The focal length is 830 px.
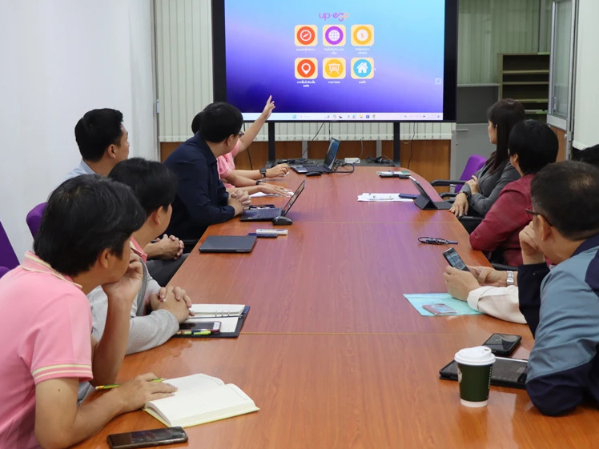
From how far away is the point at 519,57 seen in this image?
854 cm

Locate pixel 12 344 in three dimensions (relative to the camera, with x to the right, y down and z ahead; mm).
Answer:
(-594, 248, 1726)

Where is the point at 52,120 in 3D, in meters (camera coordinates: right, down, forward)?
(-1.53, -0.64, 5.16)

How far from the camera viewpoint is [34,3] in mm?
4867

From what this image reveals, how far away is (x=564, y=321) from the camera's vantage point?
1.85 m

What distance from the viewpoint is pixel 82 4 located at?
5811mm

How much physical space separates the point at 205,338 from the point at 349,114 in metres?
4.54

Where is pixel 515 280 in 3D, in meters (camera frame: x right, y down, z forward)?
(0.76, 0.20, 2.93)

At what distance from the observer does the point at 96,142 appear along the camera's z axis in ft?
13.2

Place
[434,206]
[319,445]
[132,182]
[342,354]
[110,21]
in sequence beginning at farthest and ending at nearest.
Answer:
[110,21], [434,206], [132,182], [342,354], [319,445]

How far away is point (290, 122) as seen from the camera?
771 cm

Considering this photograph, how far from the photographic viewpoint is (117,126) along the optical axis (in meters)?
4.04

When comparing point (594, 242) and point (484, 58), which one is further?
point (484, 58)

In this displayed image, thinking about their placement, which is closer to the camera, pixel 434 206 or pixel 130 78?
pixel 434 206

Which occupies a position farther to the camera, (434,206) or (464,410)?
(434,206)

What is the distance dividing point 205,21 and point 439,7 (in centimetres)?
236

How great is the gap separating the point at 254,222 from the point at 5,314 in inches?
100

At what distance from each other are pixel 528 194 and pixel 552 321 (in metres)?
1.84

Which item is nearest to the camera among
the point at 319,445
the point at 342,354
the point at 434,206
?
the point at 319,445

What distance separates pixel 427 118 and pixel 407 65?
1.48 feet

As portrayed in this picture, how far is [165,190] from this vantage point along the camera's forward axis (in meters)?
2.73

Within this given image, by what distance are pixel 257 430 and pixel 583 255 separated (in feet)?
2.77

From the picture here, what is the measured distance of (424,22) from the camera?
21.6 feet
